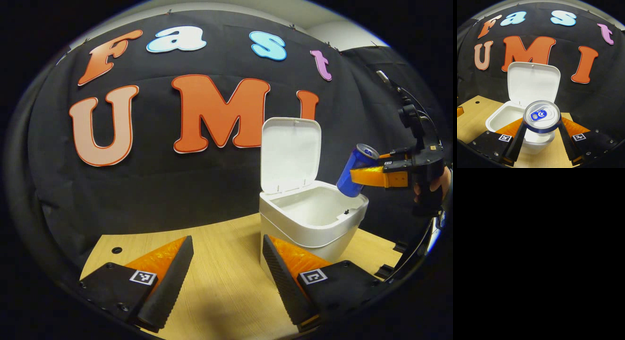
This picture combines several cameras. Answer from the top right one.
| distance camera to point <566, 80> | 505 mm |
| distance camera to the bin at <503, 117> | 253 mm |
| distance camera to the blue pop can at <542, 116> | 109 mm |
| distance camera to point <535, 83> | 271 mm |
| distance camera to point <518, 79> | 276 mm |
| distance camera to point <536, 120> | 105 mm |
